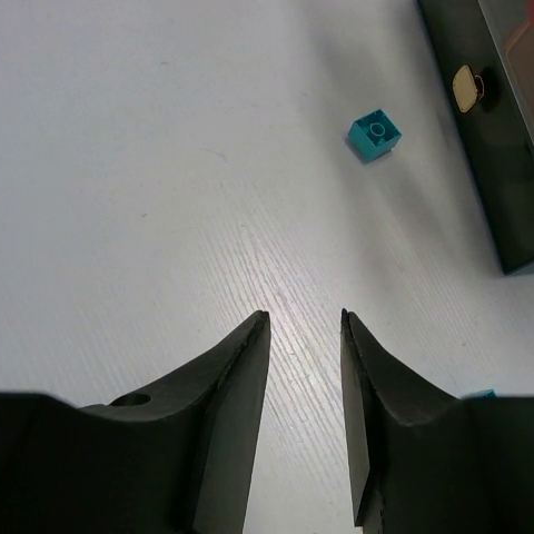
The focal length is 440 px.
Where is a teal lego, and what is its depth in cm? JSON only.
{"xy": [373, 134], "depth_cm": 37.1}
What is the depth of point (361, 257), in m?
0.353
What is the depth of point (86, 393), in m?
0.274
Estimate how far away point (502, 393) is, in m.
0.343
